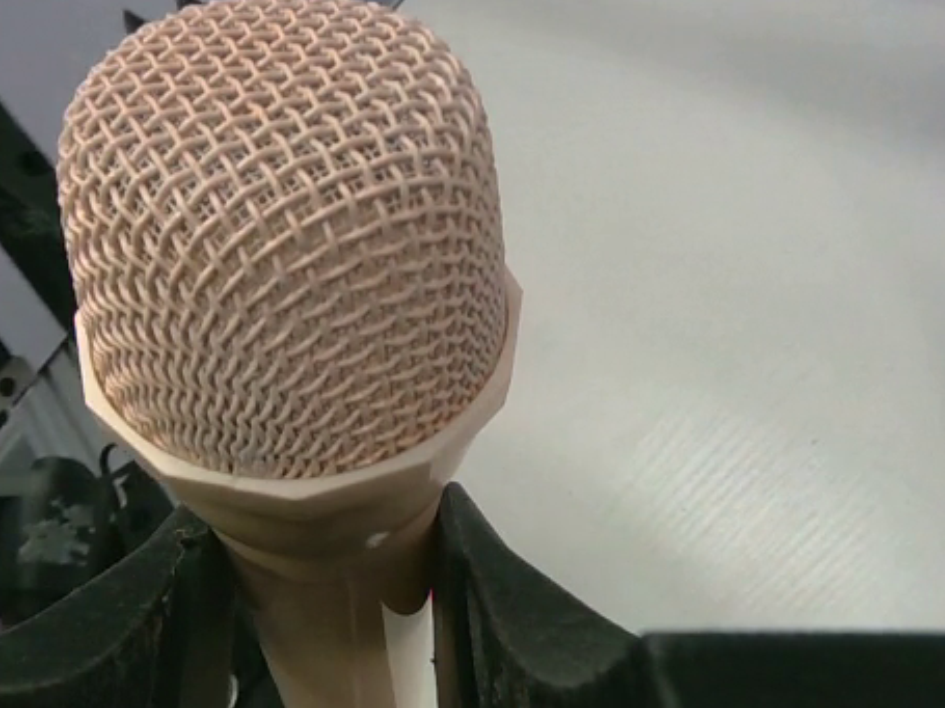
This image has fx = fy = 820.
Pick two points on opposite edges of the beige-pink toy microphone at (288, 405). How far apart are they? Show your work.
Real size: about 4.5 cm
Edges: (107, 428), (507, 378)
Size in pixels = sqrt((507 - 107)^2 + (428 - 378)^2) = 403 px
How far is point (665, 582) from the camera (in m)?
0.37
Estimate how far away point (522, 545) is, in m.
0.41
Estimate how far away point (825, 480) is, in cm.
34.9
